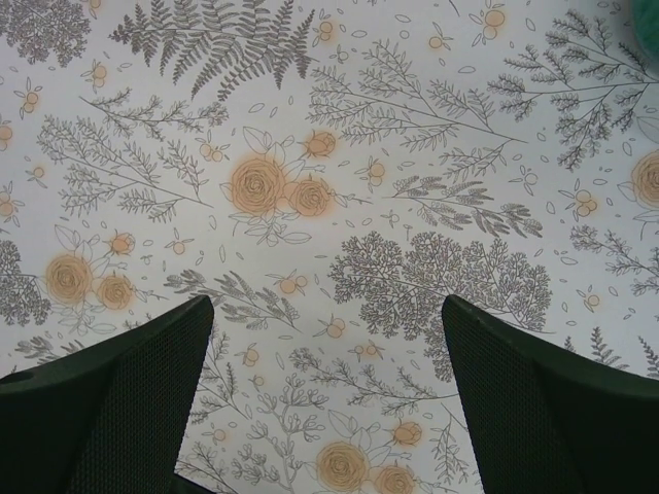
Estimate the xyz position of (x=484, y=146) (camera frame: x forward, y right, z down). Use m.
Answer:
(0.281, 0.108, -0.073)

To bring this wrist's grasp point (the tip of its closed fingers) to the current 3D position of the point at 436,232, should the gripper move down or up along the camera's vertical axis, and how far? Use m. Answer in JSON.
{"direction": "up", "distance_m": 0.033}

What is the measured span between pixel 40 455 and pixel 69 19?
362 millimetres

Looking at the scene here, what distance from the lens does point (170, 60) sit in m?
0.303

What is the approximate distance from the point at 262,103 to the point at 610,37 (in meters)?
0.242

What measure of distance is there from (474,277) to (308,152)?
0.148 metres

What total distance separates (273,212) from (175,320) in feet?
0.626

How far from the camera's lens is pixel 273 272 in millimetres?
302

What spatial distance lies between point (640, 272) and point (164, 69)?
0.372m

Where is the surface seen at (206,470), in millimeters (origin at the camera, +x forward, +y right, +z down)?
(315, -97, 172)

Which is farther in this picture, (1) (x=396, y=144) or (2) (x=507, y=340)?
(1) (x=396, y=144)

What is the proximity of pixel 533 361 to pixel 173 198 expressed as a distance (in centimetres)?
28.3

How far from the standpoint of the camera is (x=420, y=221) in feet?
0.945

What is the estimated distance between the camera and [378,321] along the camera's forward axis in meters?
0.295

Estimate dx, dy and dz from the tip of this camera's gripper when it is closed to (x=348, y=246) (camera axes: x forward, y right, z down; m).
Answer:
(0.145, 0.015, -0.023)

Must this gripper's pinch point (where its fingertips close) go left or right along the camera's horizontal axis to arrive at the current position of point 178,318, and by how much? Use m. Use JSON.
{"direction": "left", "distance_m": 0.043}

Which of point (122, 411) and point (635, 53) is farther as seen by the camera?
point (635, 53)

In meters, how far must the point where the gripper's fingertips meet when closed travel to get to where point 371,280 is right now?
0.148

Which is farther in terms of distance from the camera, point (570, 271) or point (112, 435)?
point (570, 271)

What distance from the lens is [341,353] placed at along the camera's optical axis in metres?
0.299

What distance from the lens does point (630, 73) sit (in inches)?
10.54

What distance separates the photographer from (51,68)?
31.4cm

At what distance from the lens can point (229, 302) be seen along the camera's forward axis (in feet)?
1.006

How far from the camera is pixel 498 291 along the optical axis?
0.284m

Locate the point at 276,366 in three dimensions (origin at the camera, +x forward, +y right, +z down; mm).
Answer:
(305, -40, 87)
